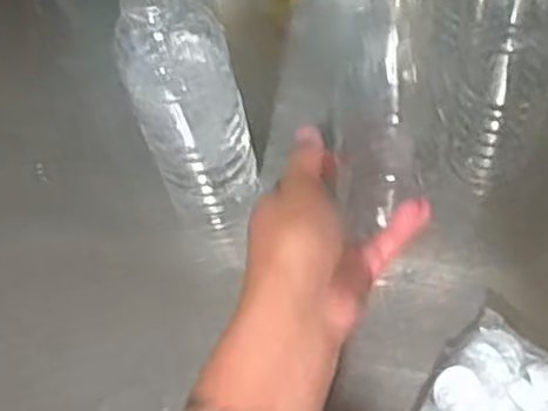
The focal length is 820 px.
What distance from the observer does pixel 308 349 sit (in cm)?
36.1

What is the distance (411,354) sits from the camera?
52.2cm

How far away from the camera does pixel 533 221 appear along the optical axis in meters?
0.53

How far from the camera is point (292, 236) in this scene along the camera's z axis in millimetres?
372

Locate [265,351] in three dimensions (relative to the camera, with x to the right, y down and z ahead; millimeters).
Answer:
(-3, 62, 355)

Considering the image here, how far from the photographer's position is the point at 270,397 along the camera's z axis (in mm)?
350

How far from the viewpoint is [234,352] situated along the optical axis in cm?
35.3

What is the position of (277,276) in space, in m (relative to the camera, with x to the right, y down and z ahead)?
(0.002, 0.031, 0.364)

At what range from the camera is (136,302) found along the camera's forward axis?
58.5 centimetres

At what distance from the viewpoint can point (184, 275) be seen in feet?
1.94

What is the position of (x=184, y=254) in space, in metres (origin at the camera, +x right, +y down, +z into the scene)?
(-0.063, 0.034, 0.597)

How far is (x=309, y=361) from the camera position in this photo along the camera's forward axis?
0.36m
